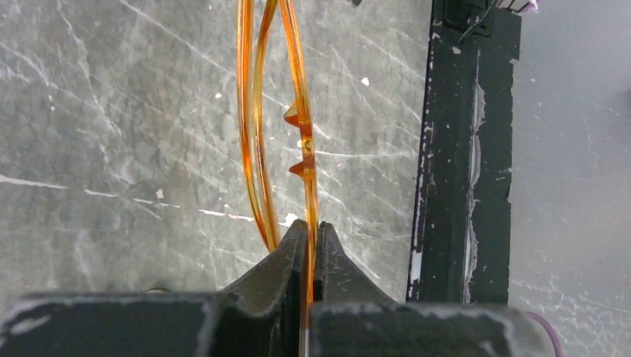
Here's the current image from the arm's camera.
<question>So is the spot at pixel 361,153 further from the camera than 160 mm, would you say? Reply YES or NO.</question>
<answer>YES.</answer>
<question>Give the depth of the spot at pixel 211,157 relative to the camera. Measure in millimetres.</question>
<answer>About 366 mm.</answer>
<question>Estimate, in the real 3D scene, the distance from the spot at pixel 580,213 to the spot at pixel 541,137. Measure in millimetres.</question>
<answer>About 106 mm.</answer>
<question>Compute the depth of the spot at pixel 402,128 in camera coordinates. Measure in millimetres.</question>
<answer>About 416 mm.</answer>
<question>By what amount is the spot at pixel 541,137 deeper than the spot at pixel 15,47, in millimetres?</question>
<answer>About 103 mm.</answer>
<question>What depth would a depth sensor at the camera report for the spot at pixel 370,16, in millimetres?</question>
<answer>About 436 mm.</answer>
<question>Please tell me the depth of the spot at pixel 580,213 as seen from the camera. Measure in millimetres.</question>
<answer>About 442 mm.</answer>
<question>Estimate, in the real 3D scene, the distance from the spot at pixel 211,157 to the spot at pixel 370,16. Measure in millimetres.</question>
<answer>About 247 mm.</answer>
